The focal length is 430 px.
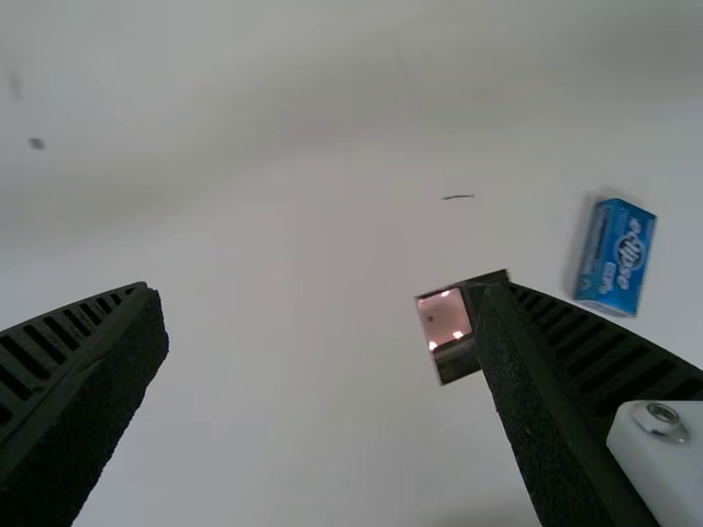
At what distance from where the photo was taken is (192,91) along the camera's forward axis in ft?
0.840

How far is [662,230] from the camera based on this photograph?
327 mm

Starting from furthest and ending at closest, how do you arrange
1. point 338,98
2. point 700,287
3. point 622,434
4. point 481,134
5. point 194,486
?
point 700,287 → point 481,134 → point 338,98 → point 194,486 → point 622,434

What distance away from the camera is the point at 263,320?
254 mm

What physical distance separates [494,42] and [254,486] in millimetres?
331

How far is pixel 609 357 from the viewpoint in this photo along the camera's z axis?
0.271 feet

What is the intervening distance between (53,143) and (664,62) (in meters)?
0.435

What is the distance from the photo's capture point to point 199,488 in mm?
238

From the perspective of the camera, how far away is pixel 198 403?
0.242 meters

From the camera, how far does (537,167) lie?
0.304 meters

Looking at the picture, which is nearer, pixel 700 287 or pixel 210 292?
pixel 210 292

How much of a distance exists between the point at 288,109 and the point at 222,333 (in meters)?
0.143

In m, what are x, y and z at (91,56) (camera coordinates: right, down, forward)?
(-0.150, -0.116, 0.245)

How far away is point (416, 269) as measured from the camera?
0.279 metres

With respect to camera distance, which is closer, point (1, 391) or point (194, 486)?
point (1, 391)

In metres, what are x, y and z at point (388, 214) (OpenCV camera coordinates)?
(0.024, -0.027, 0.277)

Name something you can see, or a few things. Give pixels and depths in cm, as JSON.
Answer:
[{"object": "blue box", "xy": [617, 258], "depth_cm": 29.2}]

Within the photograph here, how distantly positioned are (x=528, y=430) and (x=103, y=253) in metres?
0.235
